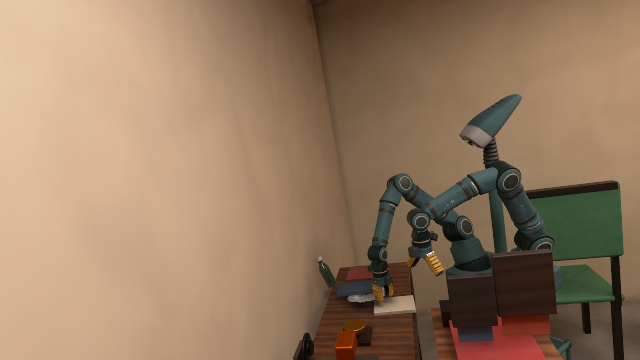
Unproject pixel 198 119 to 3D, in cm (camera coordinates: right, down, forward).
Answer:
(-33.5, -16.7, 105.5)

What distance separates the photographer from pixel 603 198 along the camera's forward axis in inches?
80.27

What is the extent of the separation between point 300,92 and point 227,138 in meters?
1.09

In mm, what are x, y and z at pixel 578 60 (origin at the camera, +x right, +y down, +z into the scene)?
(1794, -829, 2660)

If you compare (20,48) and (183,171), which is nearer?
(20,48)

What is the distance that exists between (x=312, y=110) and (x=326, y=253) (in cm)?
90.6

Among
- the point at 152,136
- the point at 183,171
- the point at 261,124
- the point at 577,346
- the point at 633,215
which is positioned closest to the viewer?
the point at 152,136

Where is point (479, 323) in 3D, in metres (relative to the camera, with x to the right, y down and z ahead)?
(0.442, 0.398, 1.062)

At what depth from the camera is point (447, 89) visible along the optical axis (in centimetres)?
286.2

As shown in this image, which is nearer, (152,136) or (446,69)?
(152,136)

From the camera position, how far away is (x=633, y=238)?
2.80 metres

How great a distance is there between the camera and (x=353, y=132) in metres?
3.06

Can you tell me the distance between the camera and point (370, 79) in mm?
2958

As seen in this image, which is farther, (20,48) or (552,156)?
(552,156)

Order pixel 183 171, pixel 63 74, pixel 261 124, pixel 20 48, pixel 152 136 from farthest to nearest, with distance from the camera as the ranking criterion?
pixel 261 124
pixel 183 171
pixel 152 136
pixel 63 74
pixel 20 48

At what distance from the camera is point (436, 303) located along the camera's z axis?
10.444 ft

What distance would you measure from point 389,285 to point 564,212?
114.5 cm

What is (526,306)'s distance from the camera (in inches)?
41.20

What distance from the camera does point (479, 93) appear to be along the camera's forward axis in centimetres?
282.4

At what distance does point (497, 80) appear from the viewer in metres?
2.78

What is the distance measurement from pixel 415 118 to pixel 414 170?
40.5 centimetres

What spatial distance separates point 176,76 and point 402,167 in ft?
7.55

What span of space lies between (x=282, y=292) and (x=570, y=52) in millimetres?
2581
